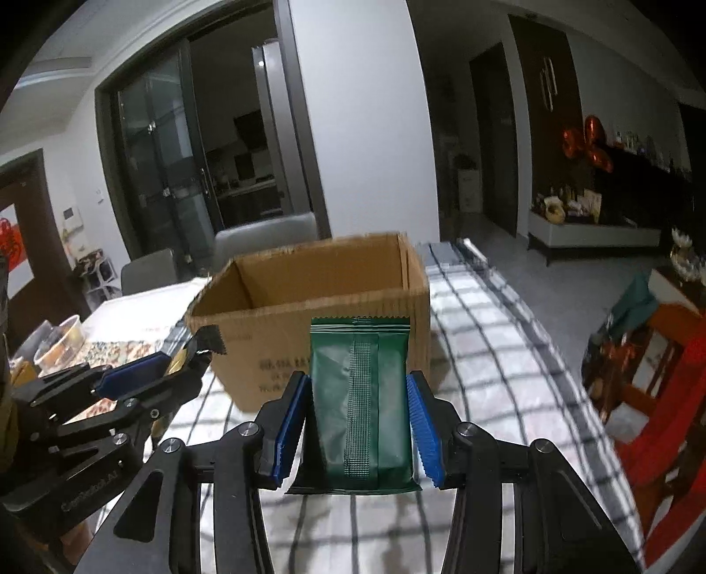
Checking: how far is pixel <164, 265> from pixel <189, 212>?
Options: 0.51 meters | 1.76 meters | 0.94 meters | 0.27 meters

0.94 meters

Work out how far pixel <330, 118> is from the camera's viewpoint.
Options: 1.11 meters | 0.65 meters | 3.19 meters | 1.88 meters

1.11 meters

From this vantage point, how far off is pixel <555, 263>?
Options: 3.71 meters | 1.88 meters | 7.30 meters | 14.38 meters

1.88 meters

What's the as-the-crow-flies distance from pixel <330, 118> to pixel <555, 370>?
Options: 2.58 meters | 1.36 meters

1.36 meters

